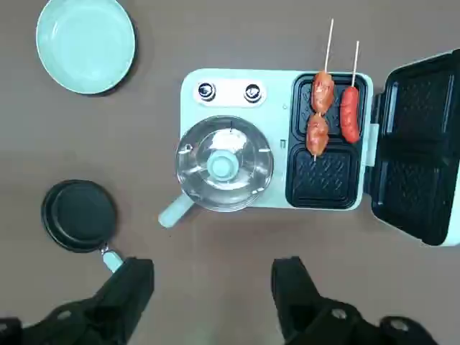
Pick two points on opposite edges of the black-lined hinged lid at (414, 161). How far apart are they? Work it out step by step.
Physical size ≈ 25.8 cm
Edges: (414, 62), (414, 236)
Apparent size = 236 - 62 = 174 px
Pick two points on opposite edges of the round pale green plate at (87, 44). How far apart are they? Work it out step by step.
Physical size ≈ 20.0 cm
Edges: (37, 47), (136, 47)
Apparent size = 136 - 37 = 99 px
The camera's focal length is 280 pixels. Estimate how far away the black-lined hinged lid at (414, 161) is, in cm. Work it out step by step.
Distance = focal length × physical size / apparent size = 280 × 25.8 / 174 = 41.5 cm
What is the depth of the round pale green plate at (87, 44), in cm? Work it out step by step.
Distance = focal length × physical size / apparent size = 280 × 20.0 / 99 = 56.6 cm
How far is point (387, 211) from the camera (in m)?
0.468
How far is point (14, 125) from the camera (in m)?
0.593
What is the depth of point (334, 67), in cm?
54.7
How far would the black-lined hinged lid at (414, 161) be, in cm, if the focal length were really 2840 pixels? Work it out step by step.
Distance = focal length × physical size / apparent size = 2840 × 25.8 / 174 = 421.1 cm
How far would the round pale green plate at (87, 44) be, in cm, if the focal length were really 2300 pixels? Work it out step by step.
Distance = focal length × physical size / apparent size = 2300 × 20.0 / 99 = 464.6 cm
